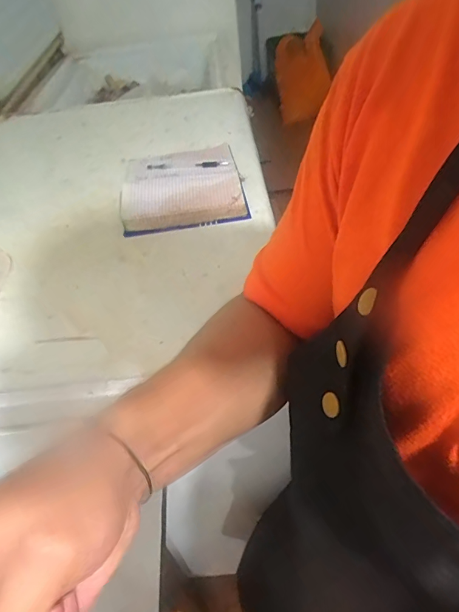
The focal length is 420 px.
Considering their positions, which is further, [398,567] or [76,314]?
[76,314]

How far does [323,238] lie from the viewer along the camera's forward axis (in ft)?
0.923

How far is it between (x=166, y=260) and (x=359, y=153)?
0.450 meters

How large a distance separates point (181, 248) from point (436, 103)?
49.7 cm

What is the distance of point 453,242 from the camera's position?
19.0cm

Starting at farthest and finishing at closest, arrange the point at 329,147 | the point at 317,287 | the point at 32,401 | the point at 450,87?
the point at 32,401 > the point at 317,287 > the point at 329,147 > the point at 450,87

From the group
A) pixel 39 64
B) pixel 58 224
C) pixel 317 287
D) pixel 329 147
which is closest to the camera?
pixel 329 147

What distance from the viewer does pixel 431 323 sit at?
201mm

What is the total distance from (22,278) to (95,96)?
146.4 cm

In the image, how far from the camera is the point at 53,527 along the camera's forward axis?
0.156 meters

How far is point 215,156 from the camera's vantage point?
2.734 feet

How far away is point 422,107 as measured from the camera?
210 millimetres

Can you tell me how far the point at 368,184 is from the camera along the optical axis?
233 millimetres

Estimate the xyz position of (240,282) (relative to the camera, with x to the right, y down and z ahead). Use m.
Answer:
(0.015, -0.032, 0.579)

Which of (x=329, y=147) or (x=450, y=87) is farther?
(x=329, y=147)

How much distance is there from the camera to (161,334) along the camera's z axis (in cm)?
54.1

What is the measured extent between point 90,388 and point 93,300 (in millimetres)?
157

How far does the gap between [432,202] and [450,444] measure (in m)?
0.119

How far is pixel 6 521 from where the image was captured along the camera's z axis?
0.157 m

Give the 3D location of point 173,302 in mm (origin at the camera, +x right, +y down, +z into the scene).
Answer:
(-78, -5, 579)

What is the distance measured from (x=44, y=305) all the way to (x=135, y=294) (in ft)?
0.423

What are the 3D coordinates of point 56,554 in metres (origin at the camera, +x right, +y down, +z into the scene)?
(-0.062, 0.090, 0.151)

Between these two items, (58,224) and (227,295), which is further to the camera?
(58,224)
